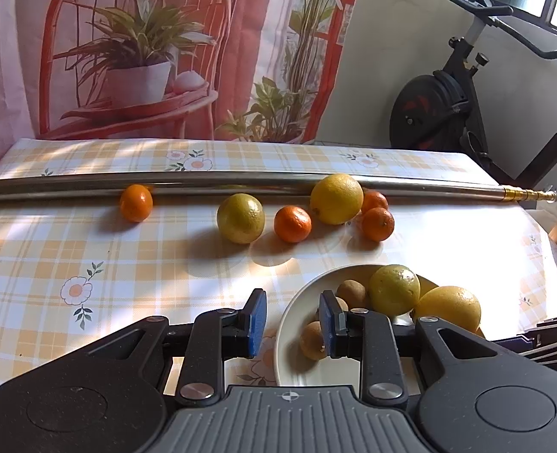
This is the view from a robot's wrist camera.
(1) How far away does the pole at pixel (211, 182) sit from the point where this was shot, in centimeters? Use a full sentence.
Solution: The camera is separated from the pole at pixel (211, 182) by 34.9 cm.
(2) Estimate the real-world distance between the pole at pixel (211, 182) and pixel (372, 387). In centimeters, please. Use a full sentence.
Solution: Taking depth into account, the pole at pixel (211, 182) and pixel (372, 387) are 31.4 cm apart.
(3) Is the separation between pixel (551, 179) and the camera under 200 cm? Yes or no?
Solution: yes
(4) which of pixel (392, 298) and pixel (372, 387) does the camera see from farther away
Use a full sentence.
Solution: As for pixel (392, 298) and pixel (372, 387), the farther away is pixel (392, 298).
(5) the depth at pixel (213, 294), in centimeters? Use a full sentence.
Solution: The camera is separated from pixel (213, 294) by 26.9 cm.
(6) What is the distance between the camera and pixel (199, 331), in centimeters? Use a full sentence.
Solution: From the lens, pixel (199, 331) is about 9.0 cm away.
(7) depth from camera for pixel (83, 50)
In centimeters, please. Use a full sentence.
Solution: Relative to the camera, pixel (83, 50) sits at a depth of 41.7 cm.
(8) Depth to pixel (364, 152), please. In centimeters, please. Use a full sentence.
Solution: The estimated depth of pixel (364, 152) from the camera is 54.0 cm.
